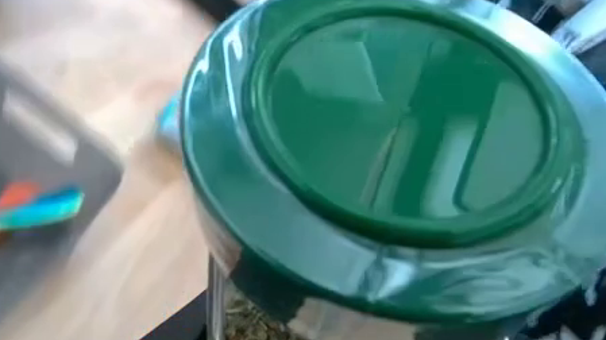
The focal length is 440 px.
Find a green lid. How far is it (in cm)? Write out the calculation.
Pixel: (413, 136)
Endpoints: (250, 75), (564, 176)
Size in pixels = sqrt((564 - 250)**2 + (176 - 75)**2) = 330 px
Physical size ~ 4.4 cm
Depth = focal length * physical size / size in pixels = 440 * 4.4 / 330 = 5.9 cm
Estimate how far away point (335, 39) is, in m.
0.07
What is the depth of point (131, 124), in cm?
42.0
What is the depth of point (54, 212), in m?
0.30
